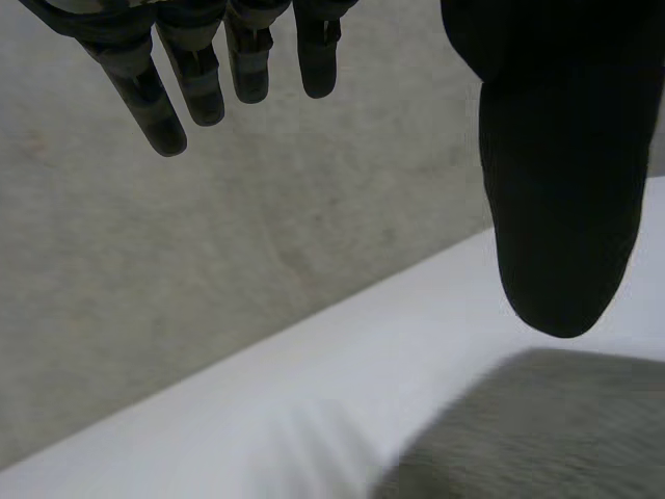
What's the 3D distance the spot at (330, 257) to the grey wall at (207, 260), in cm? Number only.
20.9
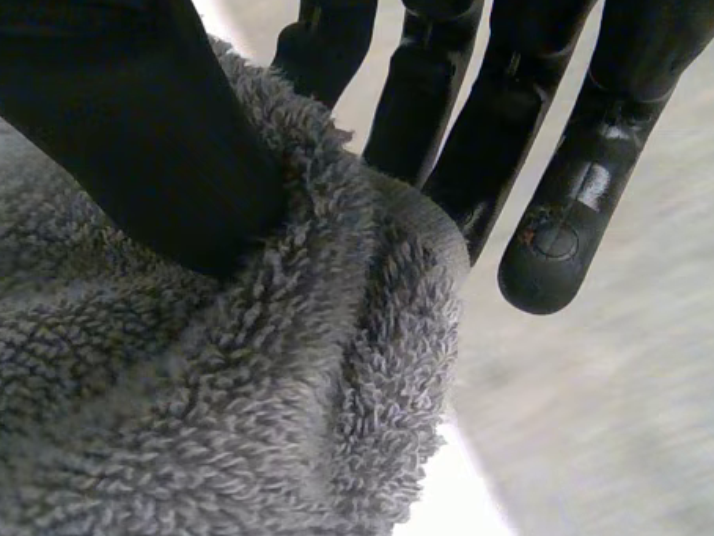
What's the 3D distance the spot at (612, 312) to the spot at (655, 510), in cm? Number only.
17.7
